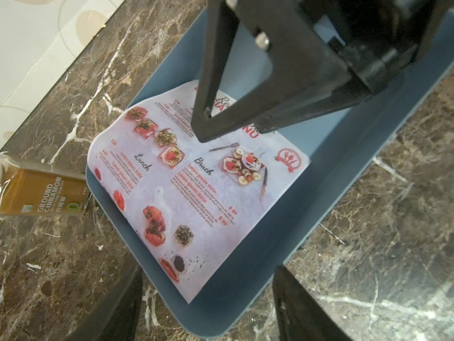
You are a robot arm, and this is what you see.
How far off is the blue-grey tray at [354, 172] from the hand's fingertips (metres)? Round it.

About 0.11 metres straight-line.

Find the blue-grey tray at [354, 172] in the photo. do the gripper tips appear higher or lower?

In the photo, the gripper tips appear lower than the blue-grey tray at [354, 172].

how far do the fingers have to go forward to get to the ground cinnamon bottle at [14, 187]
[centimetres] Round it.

8 centimetres.

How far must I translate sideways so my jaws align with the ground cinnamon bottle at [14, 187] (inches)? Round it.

For the ground cinnamon bottle at [14, 187]: 6 inches left.

